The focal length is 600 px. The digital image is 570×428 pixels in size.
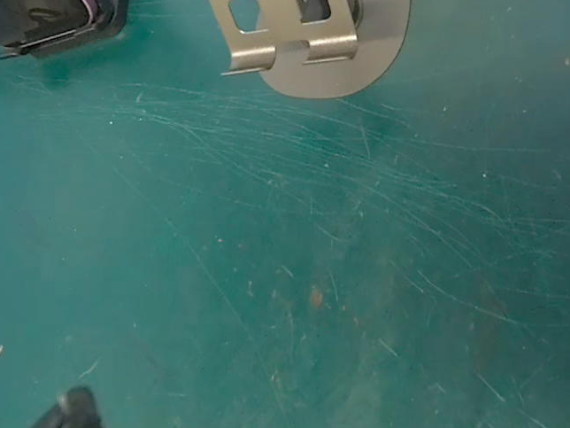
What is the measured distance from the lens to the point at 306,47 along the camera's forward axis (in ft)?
0.791

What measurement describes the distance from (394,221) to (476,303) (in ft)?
0.142

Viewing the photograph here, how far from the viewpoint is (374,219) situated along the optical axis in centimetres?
24.9

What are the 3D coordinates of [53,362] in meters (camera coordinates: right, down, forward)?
(-0.103, 0.058, 0.303)

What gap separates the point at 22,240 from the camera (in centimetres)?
33.2

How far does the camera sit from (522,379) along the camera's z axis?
211 millimetres

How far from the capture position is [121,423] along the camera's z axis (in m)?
0.278

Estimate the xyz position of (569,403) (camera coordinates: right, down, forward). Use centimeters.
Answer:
(9.4, 5.6, 20.4)

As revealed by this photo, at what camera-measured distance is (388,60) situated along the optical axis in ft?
0.861

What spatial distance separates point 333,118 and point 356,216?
45mm

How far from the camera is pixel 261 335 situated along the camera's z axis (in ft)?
0.851

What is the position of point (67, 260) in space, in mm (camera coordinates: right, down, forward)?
(-105, 17, 315)

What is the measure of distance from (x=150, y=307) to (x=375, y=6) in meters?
0.165

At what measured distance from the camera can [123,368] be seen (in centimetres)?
28.5

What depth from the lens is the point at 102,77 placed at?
340 mm
